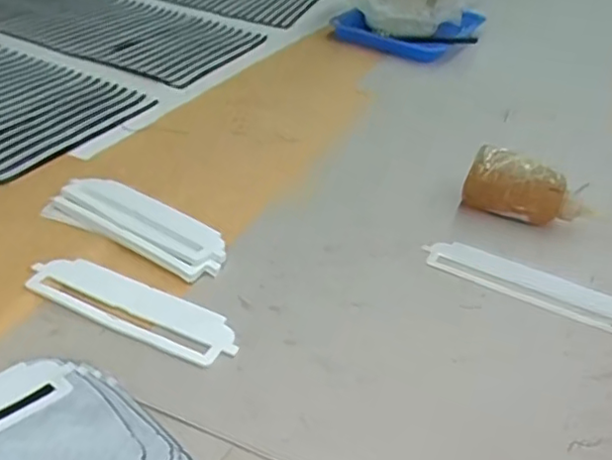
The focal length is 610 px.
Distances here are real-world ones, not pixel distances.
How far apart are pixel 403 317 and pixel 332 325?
0.211 feet

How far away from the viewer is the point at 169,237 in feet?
1.81

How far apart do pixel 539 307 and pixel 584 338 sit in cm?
4.4

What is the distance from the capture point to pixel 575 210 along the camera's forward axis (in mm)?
609

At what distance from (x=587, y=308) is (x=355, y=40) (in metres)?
0.66

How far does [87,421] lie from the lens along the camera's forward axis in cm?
39.0

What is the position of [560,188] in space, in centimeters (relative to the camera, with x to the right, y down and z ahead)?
(25.1, -4.1, 59.9)

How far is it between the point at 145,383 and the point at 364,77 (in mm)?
718

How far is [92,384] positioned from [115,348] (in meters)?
0.04

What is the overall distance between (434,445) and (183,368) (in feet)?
0.61

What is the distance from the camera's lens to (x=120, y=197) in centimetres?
58.8

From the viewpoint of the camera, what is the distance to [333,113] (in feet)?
2.74

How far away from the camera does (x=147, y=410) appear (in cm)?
41.2

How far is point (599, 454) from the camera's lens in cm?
40.6

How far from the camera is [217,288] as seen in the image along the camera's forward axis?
51.8 cm

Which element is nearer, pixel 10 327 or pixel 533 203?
pixel 10 327

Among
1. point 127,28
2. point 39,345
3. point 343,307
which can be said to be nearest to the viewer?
point 39,345

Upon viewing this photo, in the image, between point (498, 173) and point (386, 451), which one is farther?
point (498, 173)

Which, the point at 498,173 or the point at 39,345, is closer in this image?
the point at 39,345

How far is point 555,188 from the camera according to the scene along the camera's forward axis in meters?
0.60

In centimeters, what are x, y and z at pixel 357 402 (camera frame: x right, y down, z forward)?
(3.6, 12.3, 43.0)

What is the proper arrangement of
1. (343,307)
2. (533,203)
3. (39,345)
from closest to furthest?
(39,345), (343,307), (533,203)

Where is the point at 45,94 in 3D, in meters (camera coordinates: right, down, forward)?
(-0.335, -0.174, 0.778)
